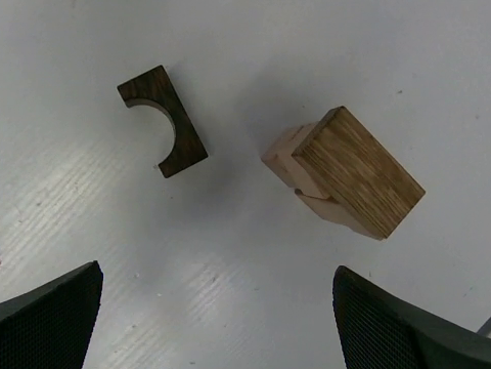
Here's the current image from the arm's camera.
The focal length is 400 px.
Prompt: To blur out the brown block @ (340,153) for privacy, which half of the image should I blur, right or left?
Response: Right

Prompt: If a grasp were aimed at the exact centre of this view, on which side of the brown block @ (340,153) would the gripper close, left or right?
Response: Left

